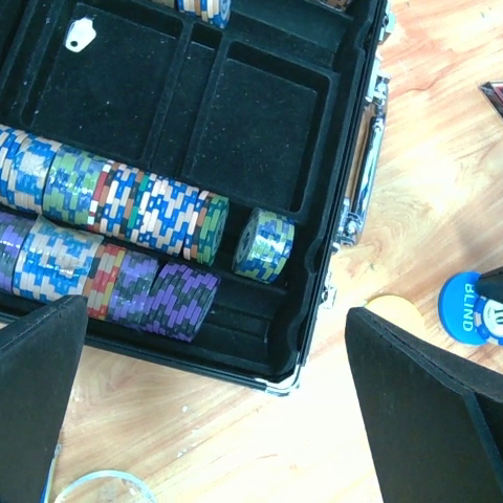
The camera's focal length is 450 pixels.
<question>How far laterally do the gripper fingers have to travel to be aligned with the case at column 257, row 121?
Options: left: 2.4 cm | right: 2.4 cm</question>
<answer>right: 2.4 cm</answer>
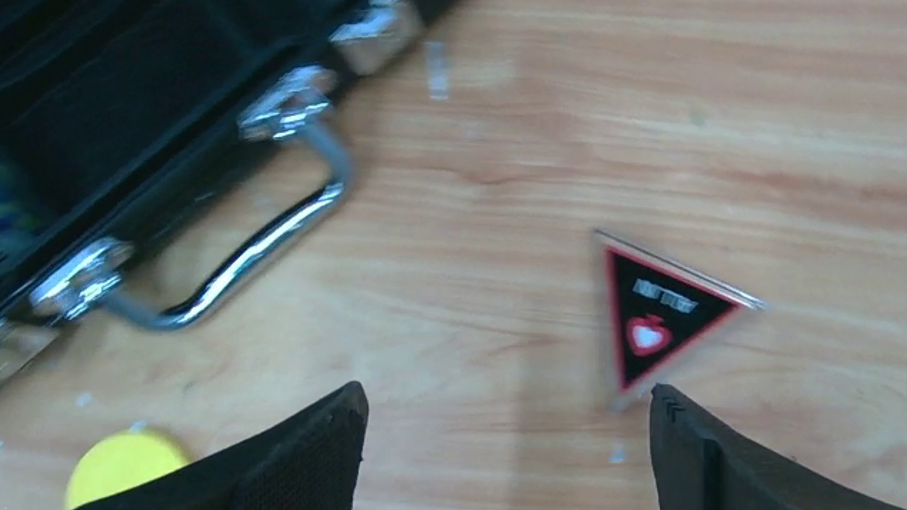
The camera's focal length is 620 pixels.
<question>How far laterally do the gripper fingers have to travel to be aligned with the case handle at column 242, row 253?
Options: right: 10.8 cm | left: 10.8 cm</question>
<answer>left: 10.8 cm</answer>
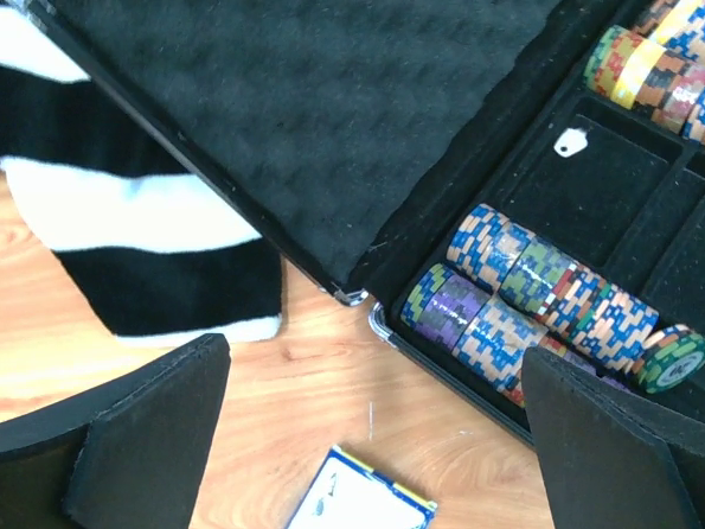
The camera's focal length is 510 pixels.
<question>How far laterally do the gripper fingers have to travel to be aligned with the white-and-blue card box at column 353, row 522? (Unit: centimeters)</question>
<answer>left: 1.1 cm</answer>
